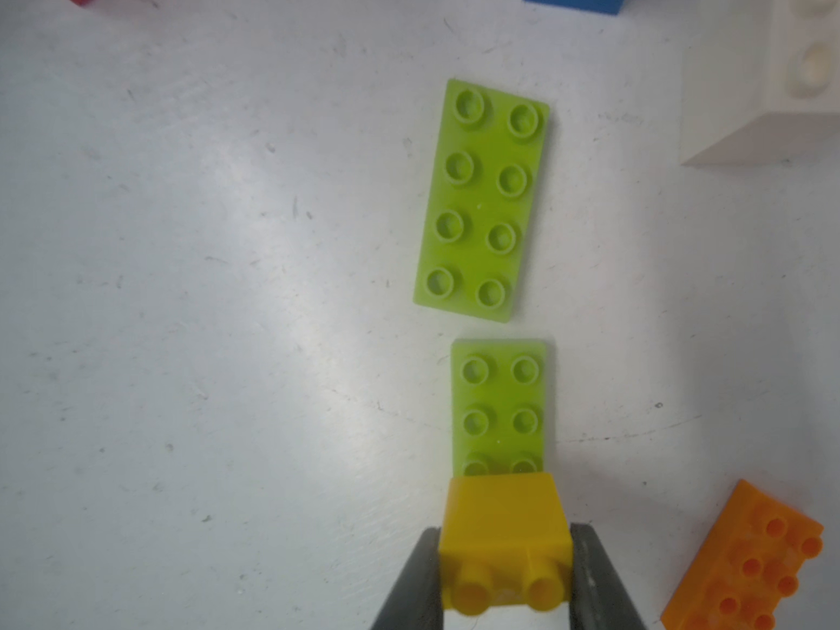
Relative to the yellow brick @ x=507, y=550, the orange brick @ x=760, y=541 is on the right in the image.
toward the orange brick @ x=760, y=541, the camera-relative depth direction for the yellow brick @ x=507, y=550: farther
